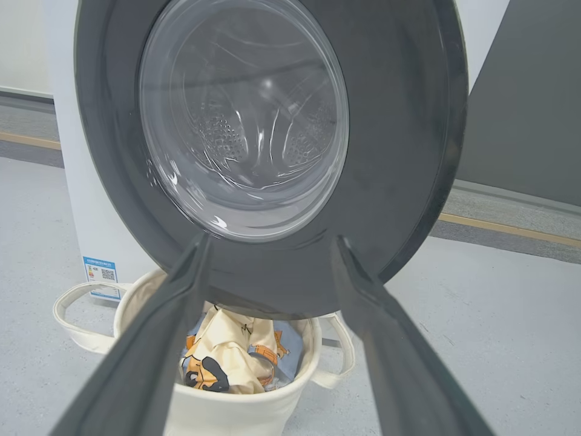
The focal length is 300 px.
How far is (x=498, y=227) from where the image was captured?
1.291 metres

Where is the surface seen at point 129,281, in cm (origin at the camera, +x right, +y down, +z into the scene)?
(-34.1, 13.6, 61.3)

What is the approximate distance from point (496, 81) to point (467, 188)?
1.719ft

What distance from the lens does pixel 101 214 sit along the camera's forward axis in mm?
537

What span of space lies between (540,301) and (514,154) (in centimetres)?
77.1

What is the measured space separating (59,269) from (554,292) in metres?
1.652

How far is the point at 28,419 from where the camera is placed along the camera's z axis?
17.79 inches

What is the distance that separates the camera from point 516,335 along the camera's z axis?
0.876 metres

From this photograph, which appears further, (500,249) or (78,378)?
(500,249)

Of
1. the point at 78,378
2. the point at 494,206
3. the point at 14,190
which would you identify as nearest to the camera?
the point at 78,378

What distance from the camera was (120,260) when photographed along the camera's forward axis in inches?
23.13

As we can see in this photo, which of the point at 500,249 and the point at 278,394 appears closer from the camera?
the point at 278,394

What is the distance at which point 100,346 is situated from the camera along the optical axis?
0.400 meters

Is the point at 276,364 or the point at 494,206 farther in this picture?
the point at 494,206

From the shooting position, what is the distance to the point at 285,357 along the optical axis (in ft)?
1.470

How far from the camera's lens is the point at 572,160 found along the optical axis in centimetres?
147.6

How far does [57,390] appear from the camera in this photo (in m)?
0.500

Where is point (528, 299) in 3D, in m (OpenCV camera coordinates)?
(0.845, 0.290, 1.046)

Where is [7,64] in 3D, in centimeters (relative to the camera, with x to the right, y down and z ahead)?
(-121.5, -66.0, 115.2)

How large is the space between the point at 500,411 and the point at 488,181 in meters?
1.207

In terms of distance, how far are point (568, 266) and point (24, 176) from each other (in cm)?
232.7

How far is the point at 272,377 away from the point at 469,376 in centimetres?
56.5

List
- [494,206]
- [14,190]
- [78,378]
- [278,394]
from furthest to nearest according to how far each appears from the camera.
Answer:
1. [494,206]
2. [14,190]
3. [78,378]
4. [278,394]
